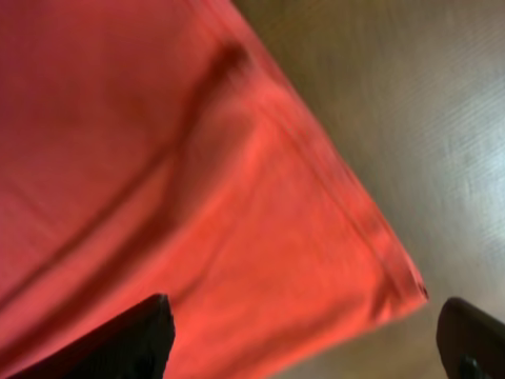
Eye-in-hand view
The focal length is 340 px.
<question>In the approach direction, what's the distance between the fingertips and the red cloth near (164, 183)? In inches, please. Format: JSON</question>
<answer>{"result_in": 3.9}</answer>
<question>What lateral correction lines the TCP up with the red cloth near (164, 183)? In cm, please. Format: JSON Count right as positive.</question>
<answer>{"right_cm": -7.8}</answer>
